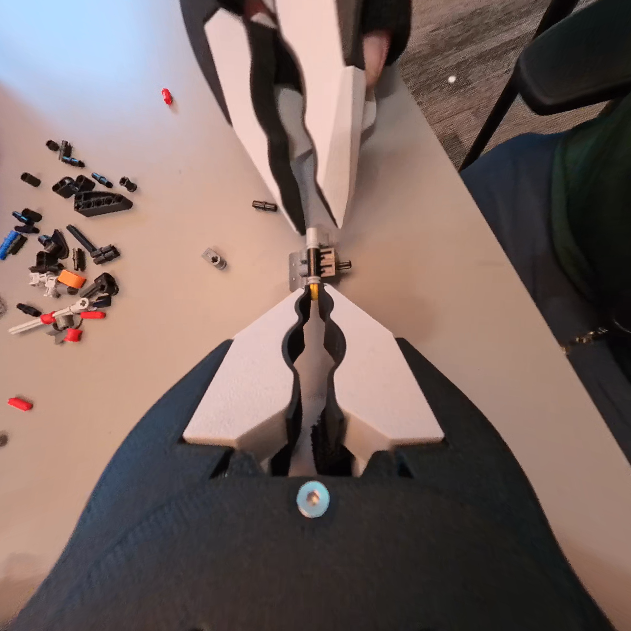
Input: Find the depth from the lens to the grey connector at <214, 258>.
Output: 6.7in
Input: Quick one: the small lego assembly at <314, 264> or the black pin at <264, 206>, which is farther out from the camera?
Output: The black pin
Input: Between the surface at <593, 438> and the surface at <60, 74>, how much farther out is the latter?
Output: 3.7in
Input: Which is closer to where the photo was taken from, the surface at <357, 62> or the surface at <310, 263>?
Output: The surface at <357, 62>
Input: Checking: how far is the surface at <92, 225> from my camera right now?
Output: 7.6in
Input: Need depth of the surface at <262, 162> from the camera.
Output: 5.5in
